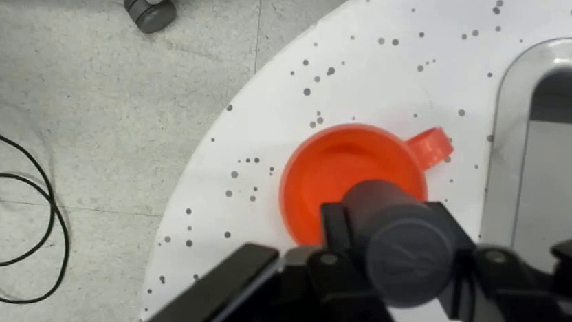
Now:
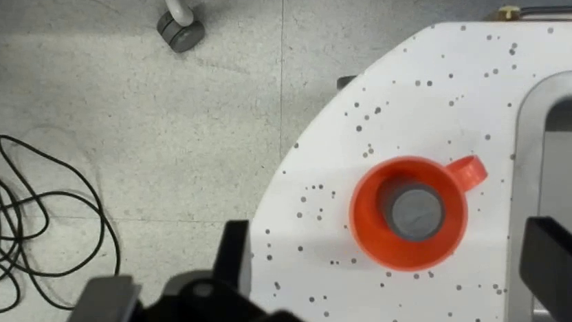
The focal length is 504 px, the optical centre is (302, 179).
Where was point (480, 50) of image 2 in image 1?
[458, 6]
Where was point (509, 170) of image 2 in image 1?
[485, 154]
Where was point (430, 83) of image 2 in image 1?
[396, 42]
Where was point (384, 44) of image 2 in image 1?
hidden
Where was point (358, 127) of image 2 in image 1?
[306, 90]
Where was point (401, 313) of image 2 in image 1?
hidden
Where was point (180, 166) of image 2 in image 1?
[141, 155]
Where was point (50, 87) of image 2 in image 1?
[6, 60]
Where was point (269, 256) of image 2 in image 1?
[188, 242]
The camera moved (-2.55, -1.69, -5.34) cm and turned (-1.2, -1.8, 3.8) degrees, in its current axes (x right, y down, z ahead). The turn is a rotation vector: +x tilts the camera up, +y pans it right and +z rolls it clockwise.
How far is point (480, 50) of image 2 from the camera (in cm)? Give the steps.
In image 1: (458, 6)
Lens distortion: small
Without the rotation = (458, 6) rotated by (1.2, 1.8, -3.8) degrees = (464, -18)
Parallax in y = -18 − 50 = -68 px
Pixels from centre = -18 − 179 = -197 px
Depth = (focal length × move down − pixels from centre × move ahead) / parallax = (504 × (-1.69) − (-197) × (-5.34)) / (-68) = (-851.76 − 1051.98) / (-68) = -1903.74 / (-68) = 28.0 cm
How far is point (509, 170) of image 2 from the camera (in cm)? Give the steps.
In image 1: (485, 154)
Lens distortion: small
Without the rotation = (485, 154) rotated by (1.2, 1.8, -3.8) degrees = (501, 130)
Parallax in y = 130 − 170 = -40 px
Pixels from centre = 130 − 179 = -49 px
Depth = (focal length × move down − pixels from centre × move ahead) / parallax = (504 × (-1.69) − (-49) × (-5.34)) / (-40) = (-851.76 − 261.66) / (-40) = -1113.42 / (-40) = 27.8 cm
